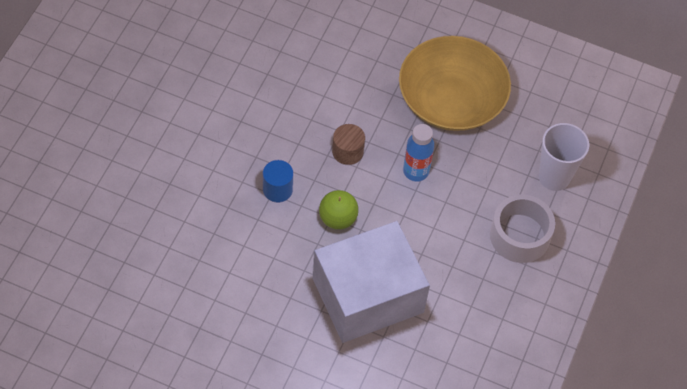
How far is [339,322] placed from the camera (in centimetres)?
216.7

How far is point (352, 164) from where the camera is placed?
2346 mm

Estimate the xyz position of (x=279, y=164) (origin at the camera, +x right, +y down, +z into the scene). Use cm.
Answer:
(-9.9, -4.7, 228.3)

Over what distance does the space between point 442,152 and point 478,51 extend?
186 mm

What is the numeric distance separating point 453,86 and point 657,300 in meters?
1.082

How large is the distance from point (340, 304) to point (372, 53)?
51.8 cm

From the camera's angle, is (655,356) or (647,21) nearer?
(655,356)

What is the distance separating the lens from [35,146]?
233.8 cm

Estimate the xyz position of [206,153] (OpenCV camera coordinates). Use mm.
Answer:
(-217, -65, 2346)

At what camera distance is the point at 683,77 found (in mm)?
3591

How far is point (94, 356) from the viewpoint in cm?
216.4

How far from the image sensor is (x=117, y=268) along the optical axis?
223.7 cm

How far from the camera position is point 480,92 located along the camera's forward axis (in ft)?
7.942

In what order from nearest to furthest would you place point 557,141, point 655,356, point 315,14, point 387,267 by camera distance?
point 387,267 → point 557,141 → point 315,14 → point 655,356

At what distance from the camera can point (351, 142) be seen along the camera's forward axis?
2.317 meters

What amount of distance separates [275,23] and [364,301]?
581mm

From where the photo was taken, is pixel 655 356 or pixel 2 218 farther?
pixel 655 356
